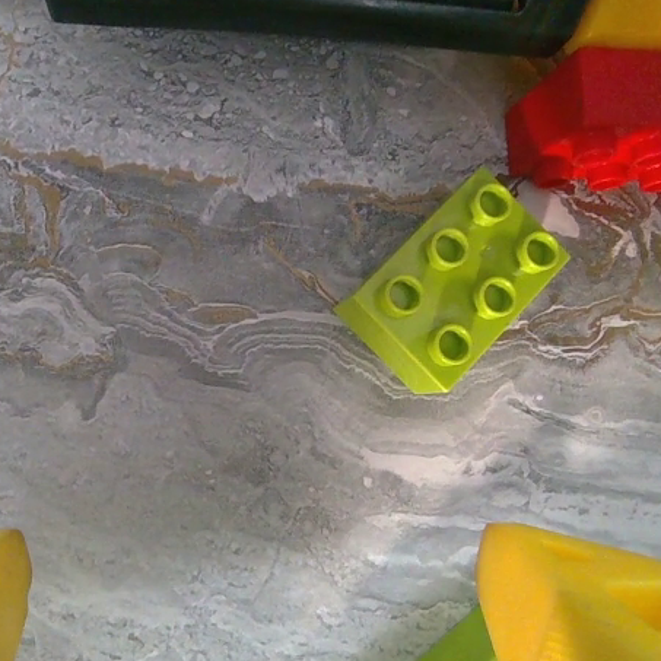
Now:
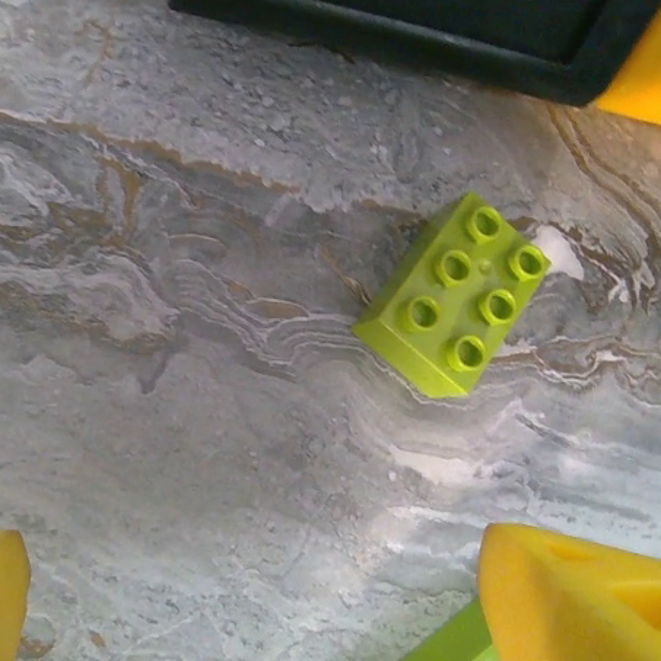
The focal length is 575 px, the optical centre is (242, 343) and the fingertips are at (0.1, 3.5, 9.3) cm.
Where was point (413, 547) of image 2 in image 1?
[398, 558]
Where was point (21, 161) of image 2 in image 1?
out of view
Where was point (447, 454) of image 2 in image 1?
[429, 452]
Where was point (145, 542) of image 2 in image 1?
[101, 575]
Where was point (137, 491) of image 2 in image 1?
[88, 522]
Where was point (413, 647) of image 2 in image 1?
out of view
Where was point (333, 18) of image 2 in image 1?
out of view
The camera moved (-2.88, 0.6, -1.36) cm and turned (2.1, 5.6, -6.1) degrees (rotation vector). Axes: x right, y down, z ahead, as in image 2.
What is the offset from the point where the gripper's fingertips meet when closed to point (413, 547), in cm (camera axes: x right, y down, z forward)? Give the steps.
Match in image 1: (398, 558)
Lens distortion: small
With the camera's turn undone = (398, 558) rotated by (-2.1, -5.6, 6.1) degrees = (316, 590)
Disparity in x = 316 − 413 = -97 px
Pixels from centre = 316 − 242 = 74 px
Depth = (focal length × move right − pixels from centre × move ahead) / disparity = (575 × (-2.88) − 74 × (-1.36)) / (-97) = (-1656 − (-100.64)) / (-97) = -1555.36 / (-97) = 16.0 cm
Right of the camera = (x − centre x) × depth / focal length = (413 − 242) × 16.0 / 575 = 4.8 cm
Down from the camera = (y − centre y) × depth / focal length = (547 − 343) × 16.0 / 575 = 5.7 cm
From the fingertips = (right, down, depth) − fingertips = (4.8, 5.7, 16.0) − (0.1, 3.5, 9.3) = (4.7, 2.2, 6.7) cm
Between the fingers? no
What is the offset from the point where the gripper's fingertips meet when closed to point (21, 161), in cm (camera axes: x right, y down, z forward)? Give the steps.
Match in image 1: out of view, so can't triangulate
Estimated depth ≈ 15.1 cm
Right of the camera = (x − centre x) × depth / focal length = (21 − 242) × 15.1 / 575 = -5.8 cm
Down from the camera = (y − centre y) × depth / focal length = (161 − 343) × 15.1 / 575 = -4.8 cm
From the fingertips = (right, down, depth) − fingertips = (-5.8, -4.8, 15.1) − (0.1, 3.5, 9.3) = (-5.9, -8.3, 5.8) cm
Between the fingers? no
